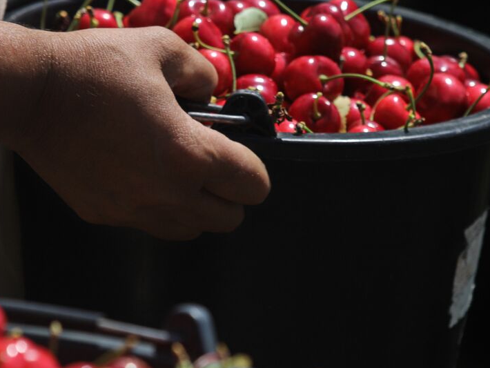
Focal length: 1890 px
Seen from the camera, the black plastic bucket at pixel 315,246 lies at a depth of 1.084 metres.
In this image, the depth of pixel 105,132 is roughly 1.040 metres.
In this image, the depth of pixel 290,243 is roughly 1.084 metres.
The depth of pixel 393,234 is 1.095 metres.
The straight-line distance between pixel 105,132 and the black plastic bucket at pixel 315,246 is 0.142 metres.
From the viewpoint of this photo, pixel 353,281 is 1.097 metres away.
